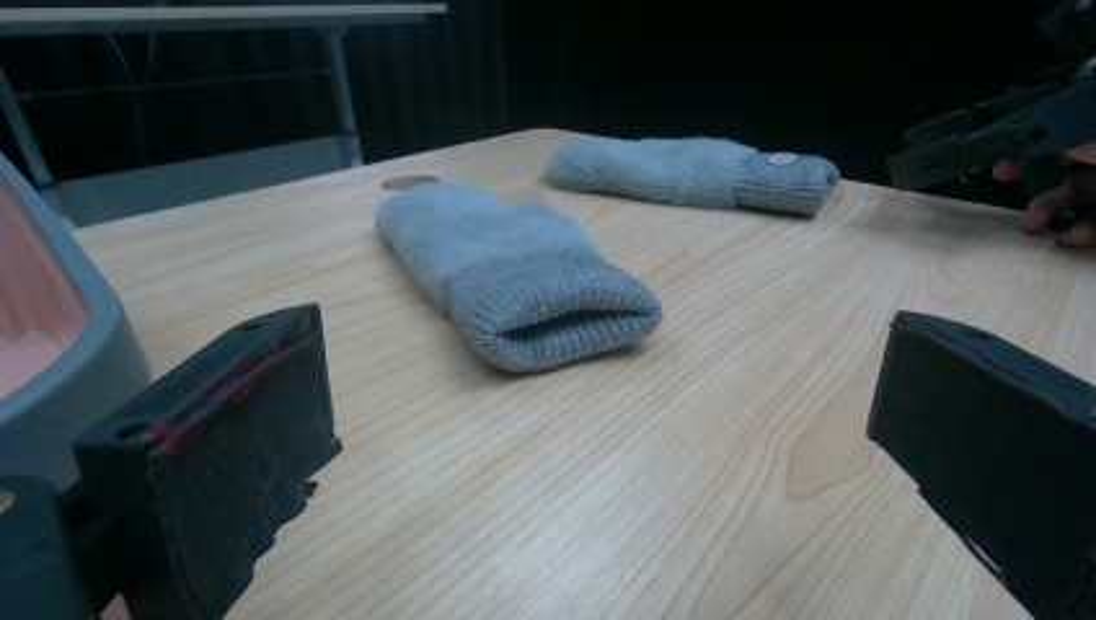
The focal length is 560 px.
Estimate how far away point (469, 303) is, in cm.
22.7
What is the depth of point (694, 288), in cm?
30.1
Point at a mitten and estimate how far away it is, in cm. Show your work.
Position in the image: (706, 174)
Opposite edges: (555, 157), (830, 186)
Span in the image = √((830 - 555)² + (186 - 157)²) = 277 px
True span ≈ 20.5 cm
Depth = focal length × true span / span in the image = 560 × 20.5 / 277 = 41.4 cm
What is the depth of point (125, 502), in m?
0.054
